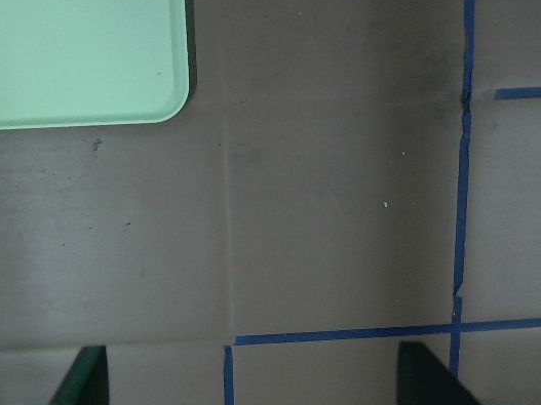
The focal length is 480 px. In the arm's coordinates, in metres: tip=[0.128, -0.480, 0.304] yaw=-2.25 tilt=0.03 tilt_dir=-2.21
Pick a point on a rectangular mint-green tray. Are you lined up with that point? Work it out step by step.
Rectangular mint-green tray: at (42, 32)
Spot straight below the gripper: (219, 212)
Gap right in the picture ≈ -0.157 m
Gap up in the picture ≈ 0.172 m
Picture right, in the arm's axes = (cos(yaw), sin(yaw)) = (cos(-2.25), sin(-2.25)) = (-0.628, -0.778)
Picture up, in the arm's axes = (-sin(yaw), cos(yaw)) = (0.778, -0.628)
Move = gap right × picture right + gap up × picture up = -0.157 × (-0.628, -0.778) + 0.172 × (0.778, -0.628) = (0.232, 0.014) m
Target = tip + move = (0.128, -0.480) + (0.232, 0.014) = (0.360, -0.466) m
Distance to move = √(0.232² + 0.014²) = 0.232 m
Lined up (within 0.02 m)? 0.232 ≥ 0.02, so no
